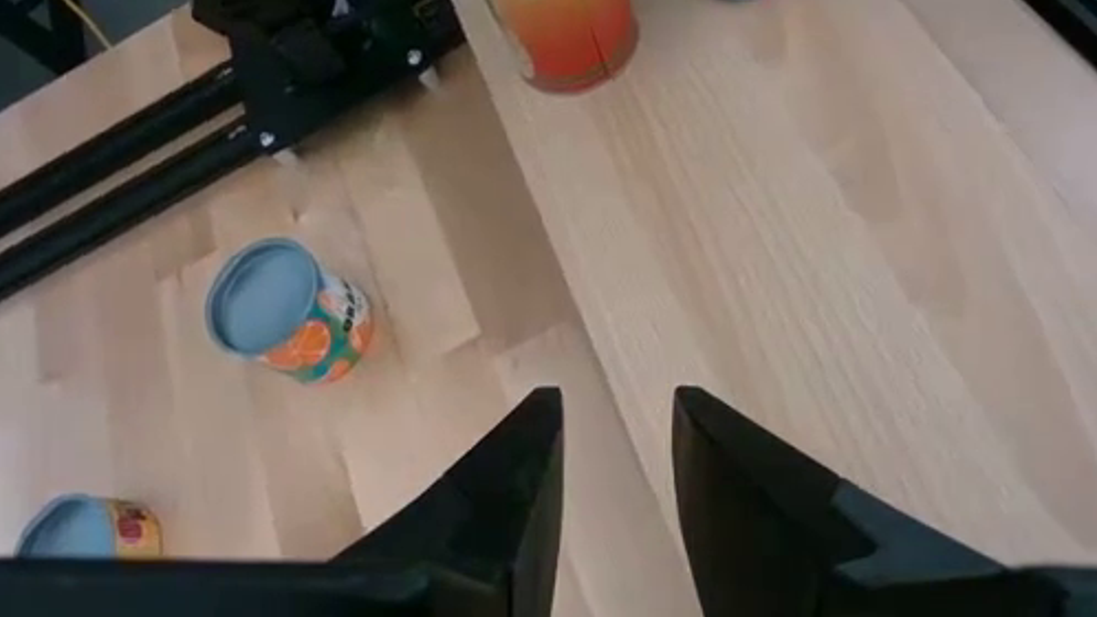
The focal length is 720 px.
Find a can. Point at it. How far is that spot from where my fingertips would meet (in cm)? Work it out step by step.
Where the fingertips would meet: at (614, 413), depth ≈ 11.0 cm
Can: at (285, 311), depth ≈ 35.4 cm
Forward = object depth − fingertip depth = 35.4 − 11.0 = 24.4 cm
Right of the fingertips ≈ -14.1 cm
Down from the fingertips ≈ -0.8 cm
Total distance = √(forward² + right² + down²) = √(24.4² + (-14.1)² + (-0.8)²) = 28.2 cm
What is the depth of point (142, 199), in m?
0.467
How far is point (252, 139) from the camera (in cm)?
45.3
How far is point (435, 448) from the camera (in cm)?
36.2
